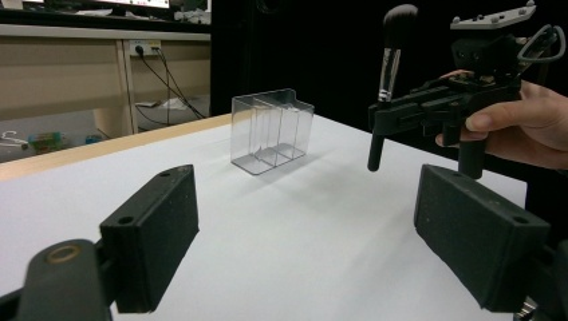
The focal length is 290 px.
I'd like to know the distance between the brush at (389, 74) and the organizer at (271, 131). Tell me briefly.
Between the brush at (389, 74) and the organizer at (271, 131), the distance is 0.192 m.

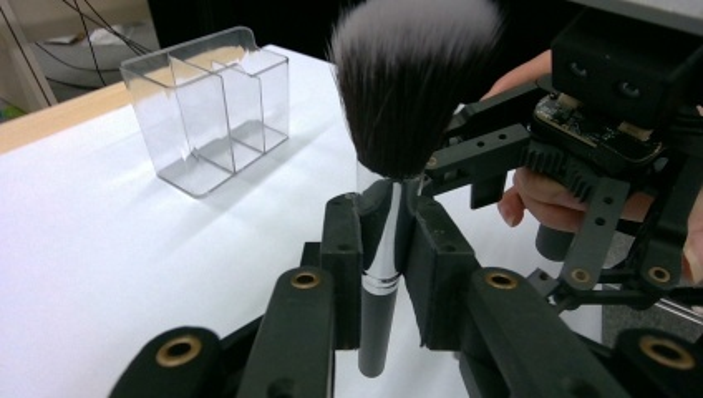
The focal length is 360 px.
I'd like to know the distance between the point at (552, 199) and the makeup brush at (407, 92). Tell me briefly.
Between the point at (552, 199) and the makeup brush at (407, 92), the distance is 0.137 m.

